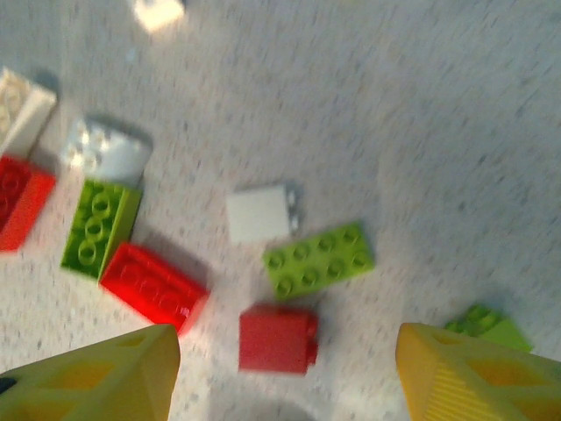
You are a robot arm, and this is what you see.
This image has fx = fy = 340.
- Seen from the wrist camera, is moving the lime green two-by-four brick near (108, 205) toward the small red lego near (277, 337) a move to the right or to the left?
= right
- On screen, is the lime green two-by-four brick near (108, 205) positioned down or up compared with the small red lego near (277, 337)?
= up
